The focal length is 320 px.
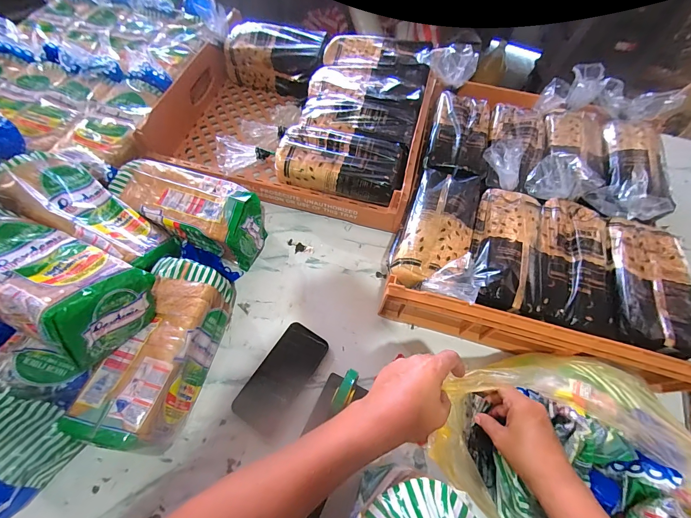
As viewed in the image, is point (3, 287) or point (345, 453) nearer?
point (345, 453)

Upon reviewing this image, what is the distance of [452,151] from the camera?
627mm

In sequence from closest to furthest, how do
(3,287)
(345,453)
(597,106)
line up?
(345,453) < (3,287) < (597,106)

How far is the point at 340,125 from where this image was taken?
2.150 feet

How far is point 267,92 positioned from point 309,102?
0.717 ft

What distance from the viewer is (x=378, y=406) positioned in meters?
0.312

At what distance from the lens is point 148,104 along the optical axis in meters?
0.686

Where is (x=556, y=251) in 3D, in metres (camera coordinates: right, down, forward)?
(0.348, -0.013, 0.530)

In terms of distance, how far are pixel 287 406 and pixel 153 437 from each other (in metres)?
0.185

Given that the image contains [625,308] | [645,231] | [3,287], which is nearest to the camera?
[3,287]

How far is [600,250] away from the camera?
521 millimetres

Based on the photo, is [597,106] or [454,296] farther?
[597,106]

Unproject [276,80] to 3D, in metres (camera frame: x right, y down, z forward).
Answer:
(-0.178, -0.462, 0.831)

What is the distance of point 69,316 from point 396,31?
2.035 metres

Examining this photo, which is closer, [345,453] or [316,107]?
[345,453]

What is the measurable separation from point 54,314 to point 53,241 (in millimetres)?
161

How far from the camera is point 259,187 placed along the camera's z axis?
2.189 feet

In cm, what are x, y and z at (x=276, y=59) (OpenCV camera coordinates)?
(-16.9, -49.1, 79.3)

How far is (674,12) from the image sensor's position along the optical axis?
117.7cm

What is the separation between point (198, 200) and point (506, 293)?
53.0cm

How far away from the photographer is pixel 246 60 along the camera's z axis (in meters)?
0.804

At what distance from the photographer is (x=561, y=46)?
4.412 ft

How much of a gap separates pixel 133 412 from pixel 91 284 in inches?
6.65
